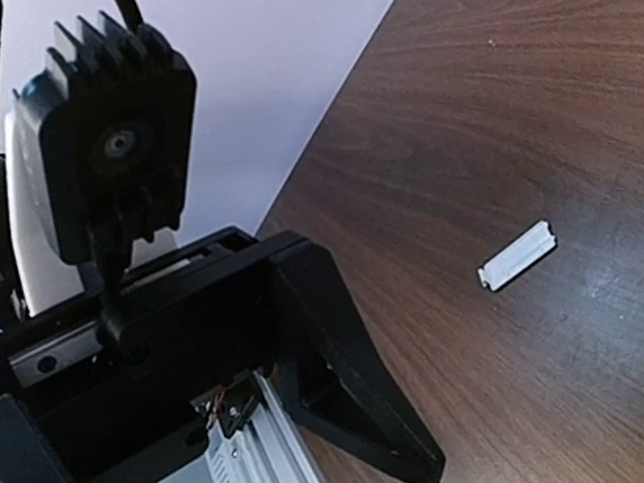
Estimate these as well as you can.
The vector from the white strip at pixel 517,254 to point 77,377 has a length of 29.3 centimeters.
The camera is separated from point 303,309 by 15.3 centimeters.
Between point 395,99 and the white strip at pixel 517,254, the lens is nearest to the white strip at pixel 517,254.
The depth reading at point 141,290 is 15.1 centimeters.
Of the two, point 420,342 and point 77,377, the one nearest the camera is point 77,377.
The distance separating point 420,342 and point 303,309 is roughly 25.6 centimeters.
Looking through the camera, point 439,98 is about 51.6 centimeters away.
